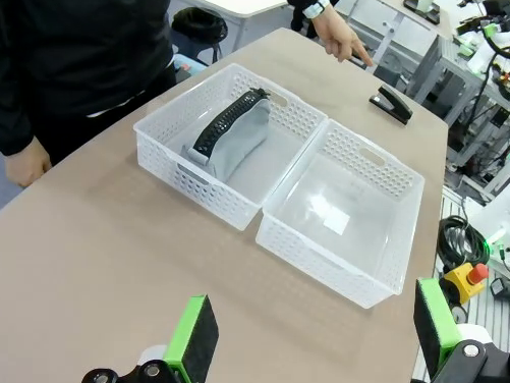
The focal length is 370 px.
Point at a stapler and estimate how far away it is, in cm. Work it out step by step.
Pixel: (386, 100)
Edges: (378, 94), (409, 118)
Span in the image = sqrt((409 - 378)^2 + (118 - 94)^2) = 39 px
Real span: about 10.5 cm
Distance = focal length * real span / span in the image = 370 * 10.5 / 39 = 99.6 cm
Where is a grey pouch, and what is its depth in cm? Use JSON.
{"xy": [239, 129], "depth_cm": 56.3}
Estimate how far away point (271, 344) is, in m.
0.428
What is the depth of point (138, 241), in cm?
45.5
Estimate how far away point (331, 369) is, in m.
0.431
